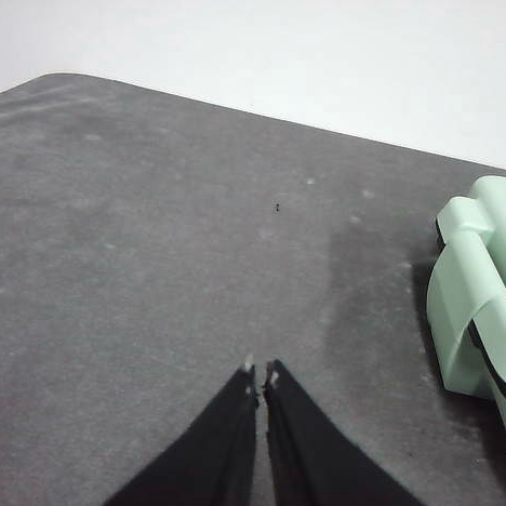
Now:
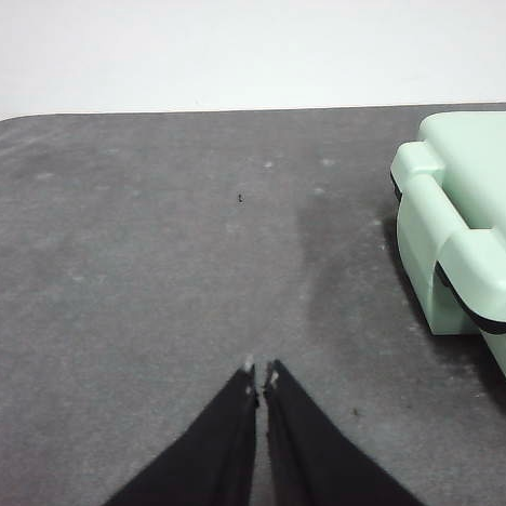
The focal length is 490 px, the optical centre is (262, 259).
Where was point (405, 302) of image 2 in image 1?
[422, 350]
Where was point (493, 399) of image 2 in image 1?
[493, 467]
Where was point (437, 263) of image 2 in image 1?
[471, 322]
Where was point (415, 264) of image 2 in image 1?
[444, 316]
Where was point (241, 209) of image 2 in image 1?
[277, 218]
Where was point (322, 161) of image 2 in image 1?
[362, 191]
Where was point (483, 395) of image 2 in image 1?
[484, 461]
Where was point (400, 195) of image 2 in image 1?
[443, 245]
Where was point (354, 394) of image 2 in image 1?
[358, 428]
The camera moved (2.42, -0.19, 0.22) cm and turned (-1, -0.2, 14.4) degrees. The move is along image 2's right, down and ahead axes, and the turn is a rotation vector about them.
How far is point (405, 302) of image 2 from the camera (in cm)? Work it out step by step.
Same point in image 1: (422, 350)
Lens distortion: small
With the camera's turn undone = (422, 350) rotated by (1, 0.2, -14.4) degrees = (440, 299)
Parallax in x = 440 - 405 = 35 px
Pixels from centre = 440 - 262 = 178 px
Depth = (focal length * move right - pixels from centre * move ahead) / parallax = (490 * 2.42 - 178 * 0.22) / 35 = (1185.8 - 39.16) / 35 = 1146.64 / 35 = 32.8 cm
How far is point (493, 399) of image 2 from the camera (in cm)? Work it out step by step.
Same point in image 1: (493, 467)
Lens distortion: small
With the camera's turn undone = (493, 467) rotated by (1, 0.2, -14.4) degrees = (537, 394)
Parallax in x = 537 - 493 = 44 px
Pixels from centre = 537 - 262 = 275 px
Depth = (focal length * move right - pixels from centre * move ahead) / parallax = (490 * 2.42 - 275 * 0.22) / 44 = (1185.8 - 60.5) / 44 = 1125.3 / 44 = 25.6 cm
